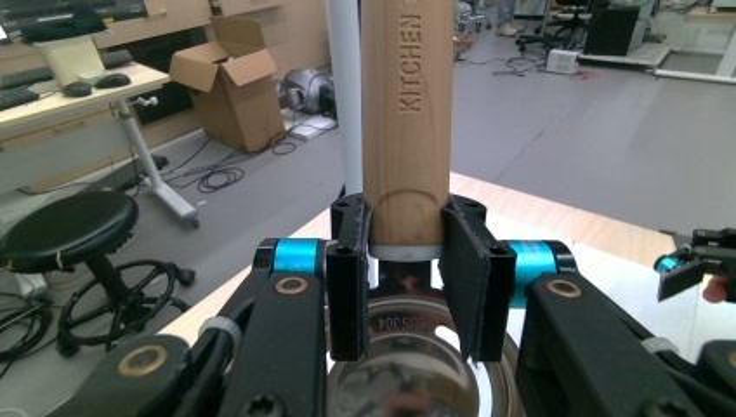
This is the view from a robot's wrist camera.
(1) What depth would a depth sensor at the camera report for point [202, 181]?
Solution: 2.01m.
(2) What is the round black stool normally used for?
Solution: Sitting on
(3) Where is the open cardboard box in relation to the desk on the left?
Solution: The open cardboard box is on the floor just to the right of the desk.
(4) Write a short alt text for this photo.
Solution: A black robot gripper holds a wooden-handled kitchen utensil above a table in a cluttered lab.
